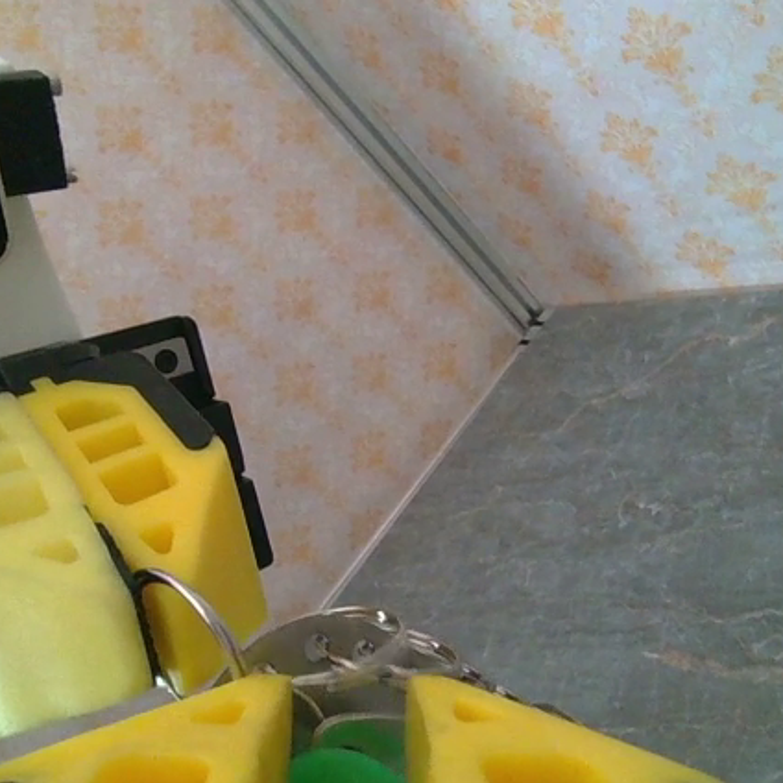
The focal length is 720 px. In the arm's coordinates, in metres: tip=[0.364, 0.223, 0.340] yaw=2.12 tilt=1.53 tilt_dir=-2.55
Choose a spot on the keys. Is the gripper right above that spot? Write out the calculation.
Keys: pixel (342, 650)
Spot straight below the gripper: (365, 721)
Error right in the picture ≈ -0.002 m
Error up in the picture ≈ 0.013 m
Picture right, in the arm's axes = (cos(yaw), sin(yaw)) = (cos(2.12), sin(2.12)) = (-0.522, 0.853)
Picture up, in the arm's axes = (-sin(yaw), cos(yaw)) = (-0.853, -0.522)
Move = error right · picture right + error up · picture up = -0.002 · (-0.522, 0.853) + 0.013 · (-0.853, -0.522) = (-0.010, -0.008) m
Target = tip + move = (0.364, 0.223) + (-0.010, -0.008) = (0.354, 0.215) m
Length of the move = √((-0.010)² + (-0.008)²) = 0.013 m
Lined up (within 0.02 m)? 0.013 < 0.02, so yes
